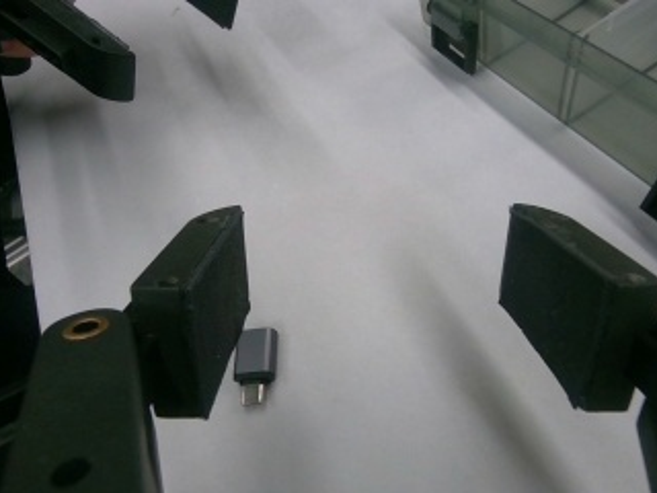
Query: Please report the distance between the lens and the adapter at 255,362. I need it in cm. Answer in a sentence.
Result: From the lens, the adapter at 255,362 is about 15.6 centimetres away.
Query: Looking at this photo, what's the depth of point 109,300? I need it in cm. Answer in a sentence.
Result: In camera coordinates, point 109,300 has a depth of 19.9 centimetres.
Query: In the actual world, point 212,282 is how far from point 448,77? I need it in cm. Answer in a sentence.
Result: From point 212,282 to point 448,77 it is 17.3 centimetres.
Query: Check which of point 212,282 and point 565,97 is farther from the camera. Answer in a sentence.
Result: In terms of distance to the camera, between point 212,282 and point 565,97 the larger belongs to point 565,97.
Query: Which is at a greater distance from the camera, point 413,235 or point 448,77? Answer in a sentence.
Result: Of the pair point 413,235 and point 448,77, the one farther out is point 448,77.
